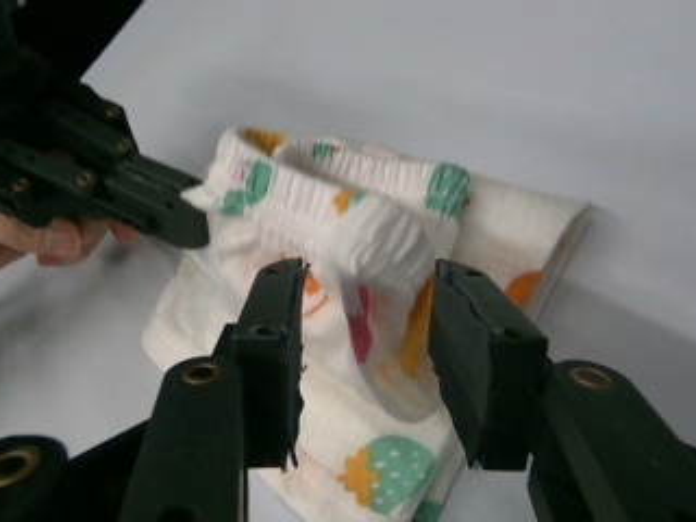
pixel (288,227)/the waistband @ (351,218) farther from lens - Pixel (288,227).
closer to camera (pixel (114,155) vs pixel (109,294)) - Pixel (114,155).
pixel (229,377) camera distance - 7 centimetres.
pixel (114,155)–the waistband @ (351,218) distance - 12 centimetres.
pixel (370,131) depth beyond pixel (684,114) - 7 centimetres.
measured depth of pixel (525,362) - 7 centimetres.
